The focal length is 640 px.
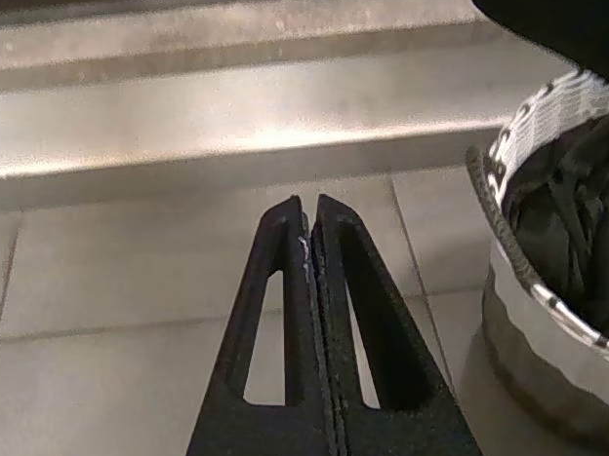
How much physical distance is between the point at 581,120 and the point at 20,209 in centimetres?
79.4

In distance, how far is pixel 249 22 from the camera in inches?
32.69

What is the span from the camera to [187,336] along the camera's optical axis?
0.84m

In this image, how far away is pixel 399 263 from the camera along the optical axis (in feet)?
3.00

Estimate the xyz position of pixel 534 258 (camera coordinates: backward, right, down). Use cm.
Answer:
(-58.0, 20.3, 2.7)

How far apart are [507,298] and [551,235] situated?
0.07 meters

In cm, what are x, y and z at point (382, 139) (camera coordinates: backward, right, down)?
(-97.5, 11.6, -13.3)

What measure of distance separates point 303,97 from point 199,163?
18.4 cm

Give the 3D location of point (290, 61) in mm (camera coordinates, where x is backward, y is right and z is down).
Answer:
(-837, -18, -217)

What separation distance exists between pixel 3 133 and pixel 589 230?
75.3cm

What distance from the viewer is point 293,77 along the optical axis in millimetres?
881

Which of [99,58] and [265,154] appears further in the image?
[265,154]

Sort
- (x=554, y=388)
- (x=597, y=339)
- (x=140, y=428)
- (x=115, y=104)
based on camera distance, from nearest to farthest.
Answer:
(x=597, y=339)
(x=554, y=388)
(x=140, y=428)
(x=115, y=104)

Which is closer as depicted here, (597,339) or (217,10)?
(597,339)

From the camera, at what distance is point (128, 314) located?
85.7 centimetres

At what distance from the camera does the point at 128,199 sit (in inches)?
39.09

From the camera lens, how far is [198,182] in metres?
0.99

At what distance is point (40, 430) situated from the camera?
749 millimetres

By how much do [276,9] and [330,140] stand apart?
21.1 centimetres

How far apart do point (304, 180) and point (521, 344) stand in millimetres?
483

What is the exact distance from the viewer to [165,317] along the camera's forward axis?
0.85 meters

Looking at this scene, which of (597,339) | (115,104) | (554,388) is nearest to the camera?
(597,339)

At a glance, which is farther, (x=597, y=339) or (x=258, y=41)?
(x=258, y=41)
